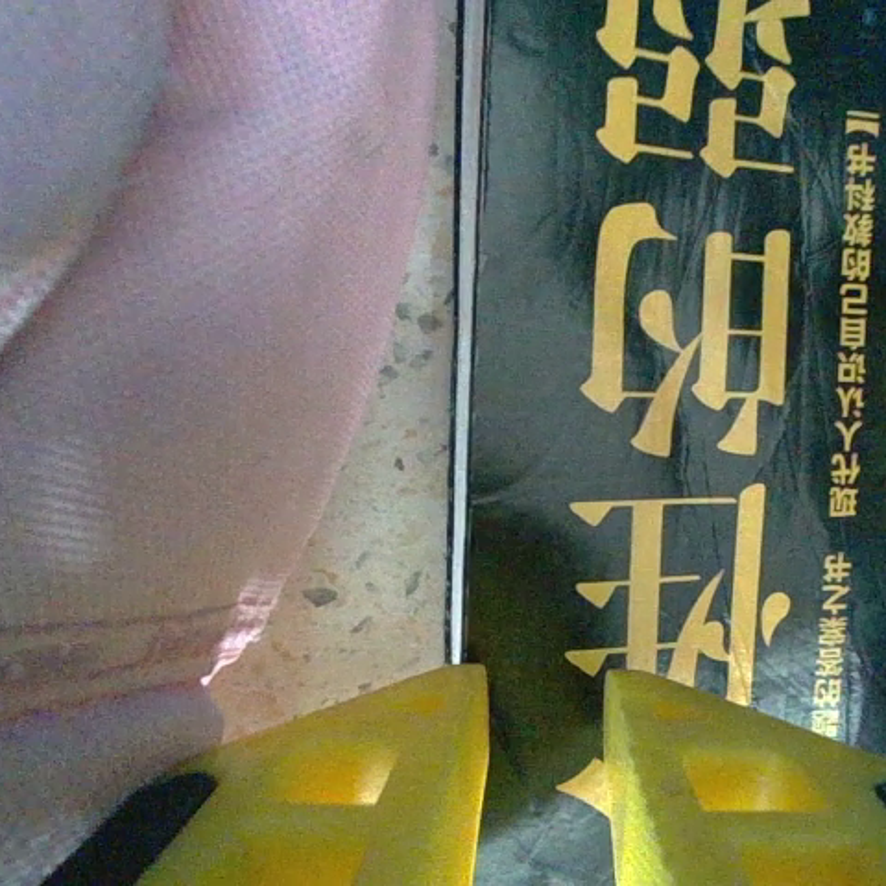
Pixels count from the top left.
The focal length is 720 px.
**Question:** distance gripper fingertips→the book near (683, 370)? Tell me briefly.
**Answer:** 0.047m away.

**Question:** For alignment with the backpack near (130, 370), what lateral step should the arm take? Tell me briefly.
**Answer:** About 0.039m to the left.

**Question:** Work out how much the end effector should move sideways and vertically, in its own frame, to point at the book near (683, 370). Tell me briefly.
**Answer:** Shift 0.017m to the right and 0.039m up.

